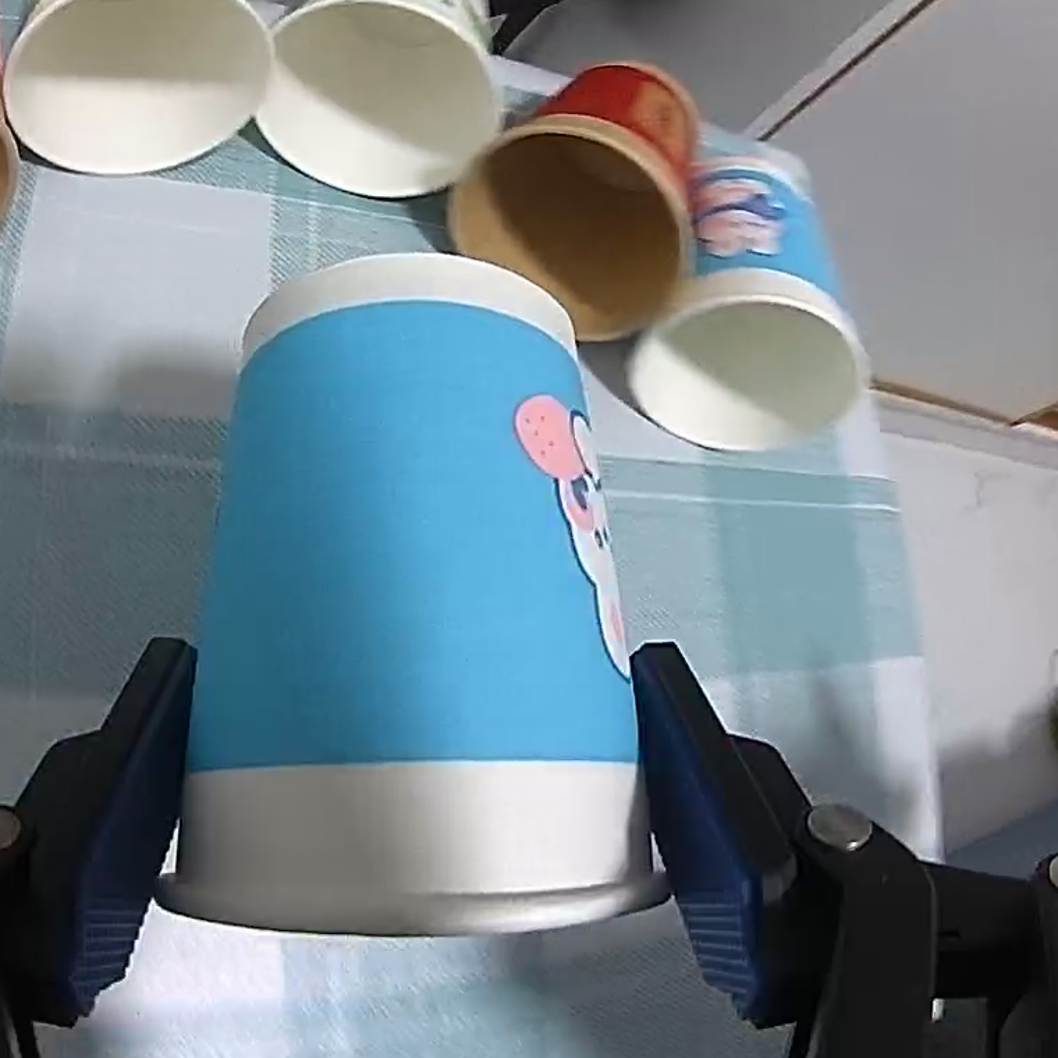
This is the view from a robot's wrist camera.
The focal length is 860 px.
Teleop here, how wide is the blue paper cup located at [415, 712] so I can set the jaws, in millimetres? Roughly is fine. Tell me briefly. Close to 49 mm.
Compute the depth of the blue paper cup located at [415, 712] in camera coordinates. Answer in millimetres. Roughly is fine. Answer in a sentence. I'd say 83 mm.
